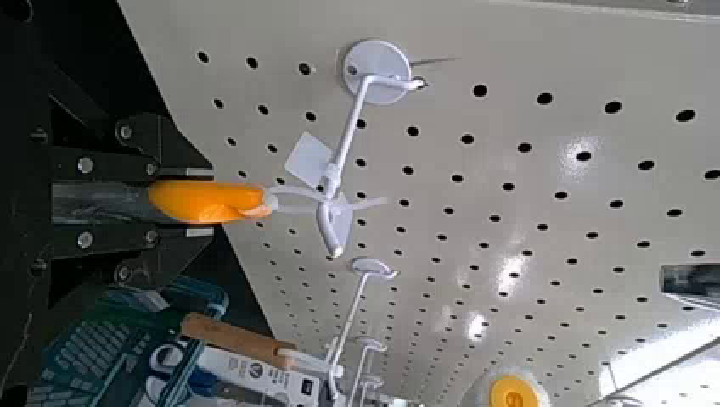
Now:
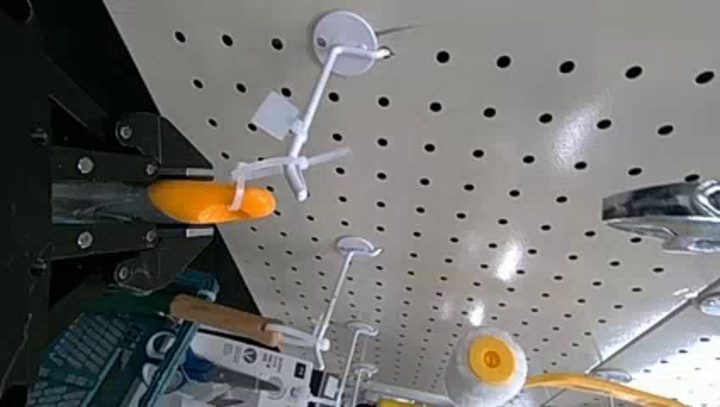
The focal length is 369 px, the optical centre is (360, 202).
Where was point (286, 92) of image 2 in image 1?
[310, 117]
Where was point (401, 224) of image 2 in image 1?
[420, 250]
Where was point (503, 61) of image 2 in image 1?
[544, 98]
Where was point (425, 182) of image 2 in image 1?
[449, 211]
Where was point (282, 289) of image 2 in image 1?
[292, 302]
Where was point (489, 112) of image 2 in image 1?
[524, 148]
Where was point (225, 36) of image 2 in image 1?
[249, 58]
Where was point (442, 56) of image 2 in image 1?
[479, 90]
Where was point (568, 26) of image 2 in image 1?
[618, 66]
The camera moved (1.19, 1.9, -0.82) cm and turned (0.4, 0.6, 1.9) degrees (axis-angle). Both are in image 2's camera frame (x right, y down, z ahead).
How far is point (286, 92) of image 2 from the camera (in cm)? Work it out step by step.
Same point in image 1: (310, 117)
Lens distortion: small
Without the rotation = (310, 117) rotated by (-0.4, -0.6, -1.9) degrees = (303, 121)
Disparity in y = 121 - 92 = 29 px
Pixels from centre = 121 - 202 = -81 px
Depth = (focal length * move down - pixels from centre * move ahead) / disparity = (369 * 1.9 - (-81) * (-0.82)) / 29 = (701.1 - 66.42) / 29 = 634.68 / 29 = 21.9 cm
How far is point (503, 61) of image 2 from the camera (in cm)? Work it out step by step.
Same point in image 1: (544, 98)
Lens distortion: small
Without the rotation = (544, 98) rotated by (-0.4, -0.6, -1.9) degrees = (535, 95)
Disparity in y = 95 - 61 = 34 px
Pixels from centre = 95 - 202 = -107 px
Depth = (focal length * move down - pixels from centre * move ahead) / disparity = (369 * 1.9 - (-107) * (-0.82)) / 34 = (701.1 - 87.74) / 34 = 613.36 / 34 = 18.0 cm
